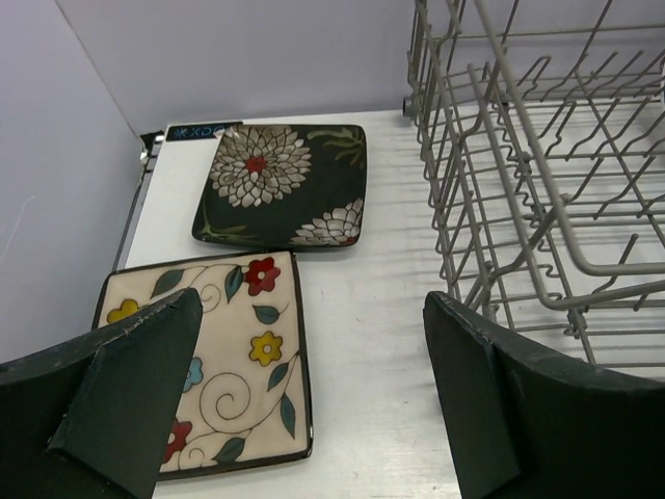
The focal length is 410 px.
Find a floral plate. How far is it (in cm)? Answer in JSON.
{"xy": [285, 184], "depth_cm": 50.7}
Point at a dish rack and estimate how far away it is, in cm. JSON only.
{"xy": [541, 122], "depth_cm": 52.8}
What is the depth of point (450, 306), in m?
0.12
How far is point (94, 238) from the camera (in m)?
0.48
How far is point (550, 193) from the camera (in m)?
0.19
